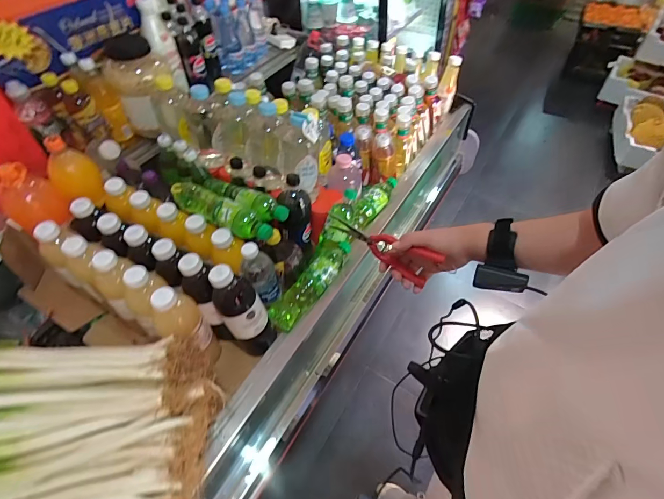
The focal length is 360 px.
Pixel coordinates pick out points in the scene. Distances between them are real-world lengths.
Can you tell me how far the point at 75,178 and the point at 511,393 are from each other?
964 millimetres

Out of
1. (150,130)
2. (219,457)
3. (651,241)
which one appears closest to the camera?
(651,241)

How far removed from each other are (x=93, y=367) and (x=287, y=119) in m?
0.674

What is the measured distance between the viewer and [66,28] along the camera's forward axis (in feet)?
3.276

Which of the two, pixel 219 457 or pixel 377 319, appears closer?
pixel 219 457

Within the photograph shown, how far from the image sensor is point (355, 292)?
102.1 centimetres

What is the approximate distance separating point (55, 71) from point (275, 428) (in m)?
1.125

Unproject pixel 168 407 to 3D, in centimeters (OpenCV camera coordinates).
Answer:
(-26.2, 25.4, 58.4)

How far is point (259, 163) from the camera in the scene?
1013 millimetres

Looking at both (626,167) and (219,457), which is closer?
(219,457)

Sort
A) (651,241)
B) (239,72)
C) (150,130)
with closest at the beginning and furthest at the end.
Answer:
(651,241) < (150,130) < (239,72)

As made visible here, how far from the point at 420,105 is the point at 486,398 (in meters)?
1.056

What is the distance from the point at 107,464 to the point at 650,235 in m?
0.736

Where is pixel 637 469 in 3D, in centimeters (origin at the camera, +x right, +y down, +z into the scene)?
(15.5, 11.2, 18.5)

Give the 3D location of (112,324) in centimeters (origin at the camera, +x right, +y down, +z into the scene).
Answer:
(-53.7, 18.3, 88.9)

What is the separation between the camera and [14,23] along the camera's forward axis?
2.906 feet

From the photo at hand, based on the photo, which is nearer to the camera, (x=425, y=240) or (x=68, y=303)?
(x=425, y=240)

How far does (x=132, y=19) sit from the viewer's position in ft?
3.662

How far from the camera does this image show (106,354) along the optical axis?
64.1 centimetres

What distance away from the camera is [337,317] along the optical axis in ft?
3.286

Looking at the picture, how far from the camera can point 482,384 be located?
37.3cm

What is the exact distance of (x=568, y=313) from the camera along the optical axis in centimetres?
29.8

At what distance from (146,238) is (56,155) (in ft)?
0.922
